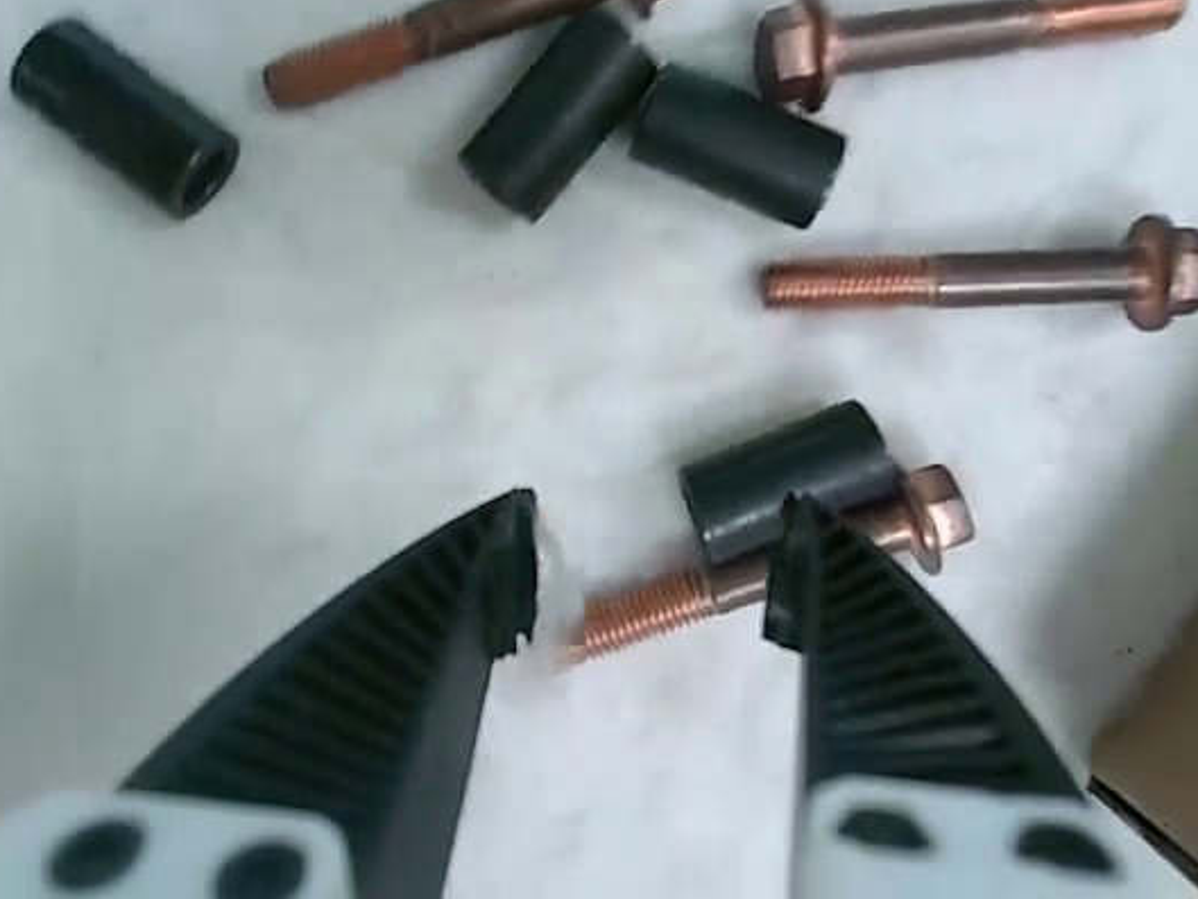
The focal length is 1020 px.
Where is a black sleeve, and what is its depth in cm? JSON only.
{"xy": [800, 469], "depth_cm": 16.8}
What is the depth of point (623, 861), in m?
0.184
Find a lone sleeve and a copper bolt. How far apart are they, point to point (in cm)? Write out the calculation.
Lone sleeve: pixel (123, 118), depth ~ 16.4 cm
Copper bolt: pixel (642, 610), depth ~ 17.8 cm
Gap in the image plane ~ 11.7 cm
Depth gap = 17.8 - 16.4 = 1.4 cm
Straight-line distance = sqrt(gap in the image plane**2 + depth gap**2) = sqrt(11.7**2 + 1.4**2) = 11.8 cm
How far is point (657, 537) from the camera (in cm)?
18.1
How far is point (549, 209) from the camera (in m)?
0.178
